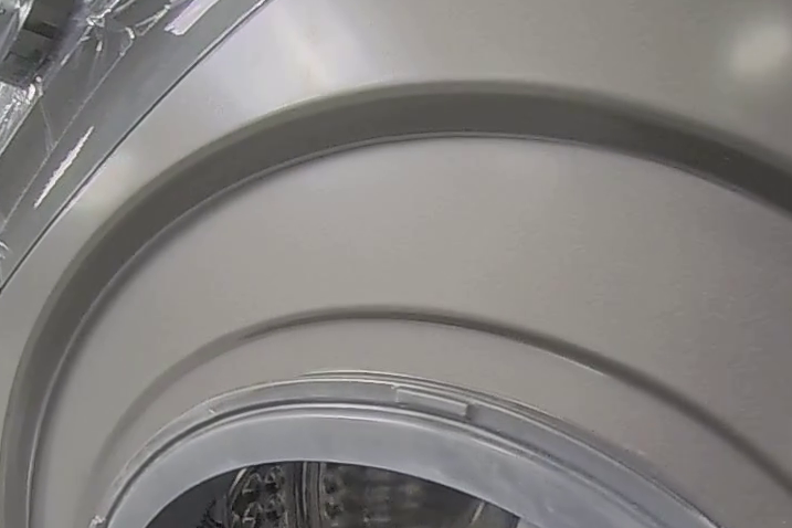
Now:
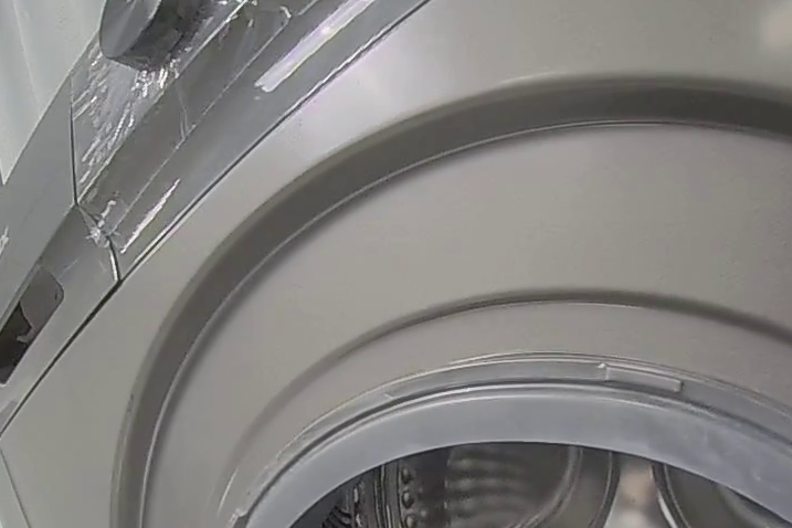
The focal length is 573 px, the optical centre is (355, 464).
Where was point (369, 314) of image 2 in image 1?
[204, 327]
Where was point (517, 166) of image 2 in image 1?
[329, 179]
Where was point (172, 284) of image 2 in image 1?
[43, 293]
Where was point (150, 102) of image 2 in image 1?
[22, 116]
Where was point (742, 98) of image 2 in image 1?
[550, 98]
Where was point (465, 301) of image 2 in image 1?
[285, 316]
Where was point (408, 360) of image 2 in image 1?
[237, 375]
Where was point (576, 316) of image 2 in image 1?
[384, 333]
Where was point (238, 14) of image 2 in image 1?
[89, 34]
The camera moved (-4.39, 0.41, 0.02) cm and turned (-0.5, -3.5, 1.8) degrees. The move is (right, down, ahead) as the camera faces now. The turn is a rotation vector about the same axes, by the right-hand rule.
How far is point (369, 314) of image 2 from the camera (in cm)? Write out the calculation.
In image 1: (204, 327)
Lens distortion: small
Without the rotation = (204, 327) rotated by (0.5, 3.5, -1.8) degrees = (236, 328)
Shift in x = 236 - 369 = -133 px
Pixels from centre = 236 - 355 = -119 px
Depth = (focal length × move right - pixels from centre × move ahead) / shift = (573 × (-4.39) - (-119) × 0.02) / (-133) = (-2515.47 - (-2.38)) / (-133) = -2513.09 / (-133) = 18.9 cm
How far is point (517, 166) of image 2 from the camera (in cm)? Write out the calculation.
In image 1: (329, 179)
Lens distortion: too large to triangulate
Estimated depth ≈ 13.9 cm
